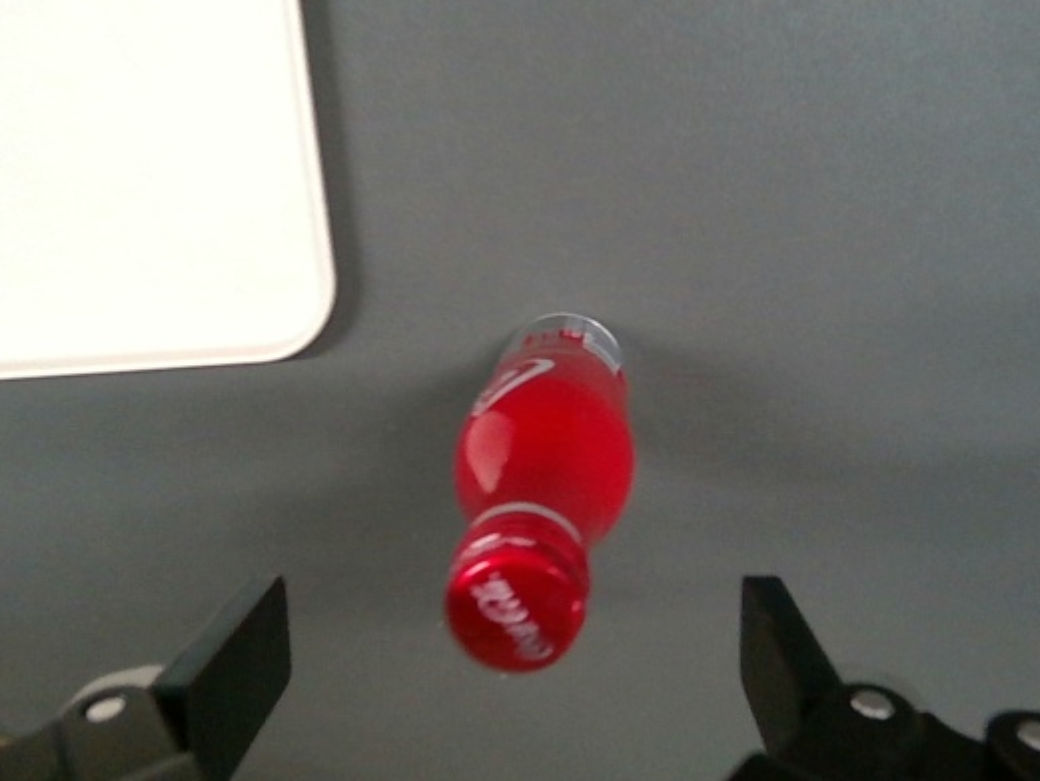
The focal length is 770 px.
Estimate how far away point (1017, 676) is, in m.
0.348
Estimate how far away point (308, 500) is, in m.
0.341
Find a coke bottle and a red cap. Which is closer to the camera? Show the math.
Coke bottle: at (547, 444), depth ≈ 19.4 cm
Red cap: at (520, 574), depth ≈ 14.5 cm
Comparison: 14.5 < 19.4
Closer: red cap
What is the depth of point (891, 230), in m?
0.312
